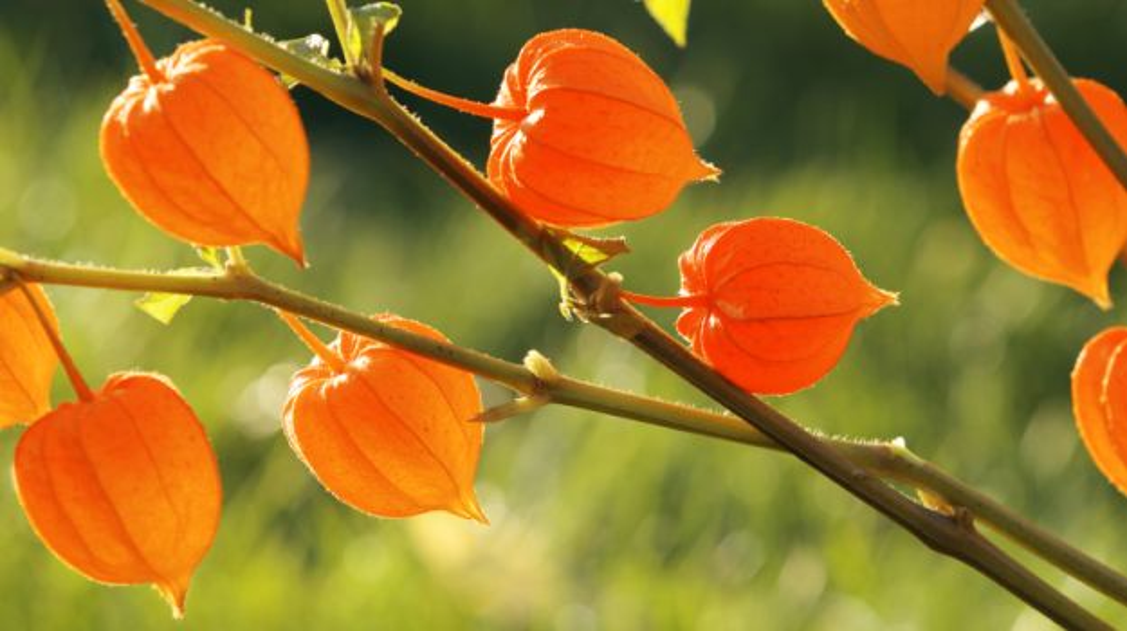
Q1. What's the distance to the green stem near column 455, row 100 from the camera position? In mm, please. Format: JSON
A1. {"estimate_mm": 649}

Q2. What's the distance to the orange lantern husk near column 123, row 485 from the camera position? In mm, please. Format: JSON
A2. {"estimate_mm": 638}

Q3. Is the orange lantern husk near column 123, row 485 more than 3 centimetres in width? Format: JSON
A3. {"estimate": true}

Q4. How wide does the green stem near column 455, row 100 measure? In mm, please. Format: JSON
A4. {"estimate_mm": 3}

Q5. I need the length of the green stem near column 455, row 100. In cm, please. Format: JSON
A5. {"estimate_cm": 3.2}

